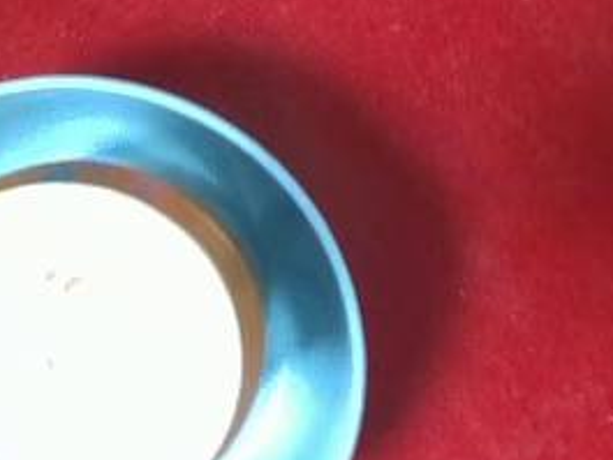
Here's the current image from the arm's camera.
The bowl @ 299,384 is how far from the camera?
30.4 centimetres
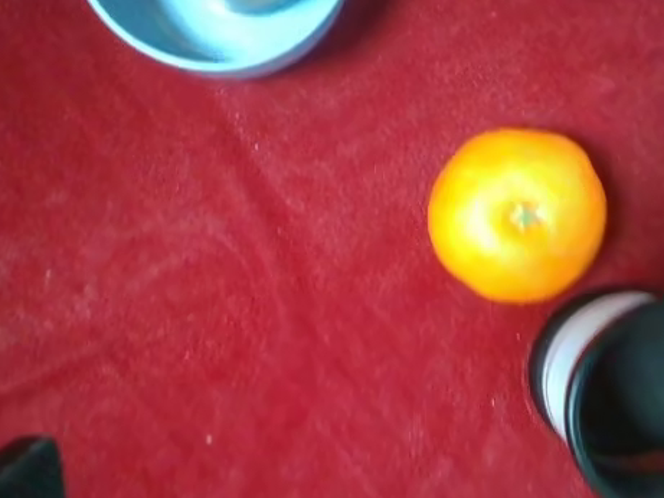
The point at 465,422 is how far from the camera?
40.6 centimetres
